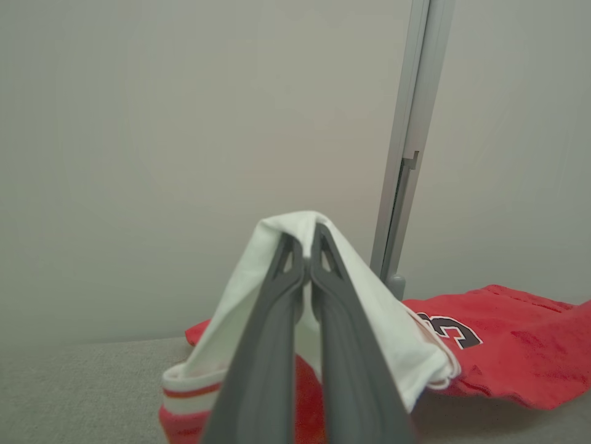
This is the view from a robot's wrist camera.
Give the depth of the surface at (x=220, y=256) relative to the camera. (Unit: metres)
around 0.538 m

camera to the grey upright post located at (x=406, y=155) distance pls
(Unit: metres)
around 0.506 m

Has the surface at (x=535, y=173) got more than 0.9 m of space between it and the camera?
no

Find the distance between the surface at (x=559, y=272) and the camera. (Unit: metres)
around 0.651 m

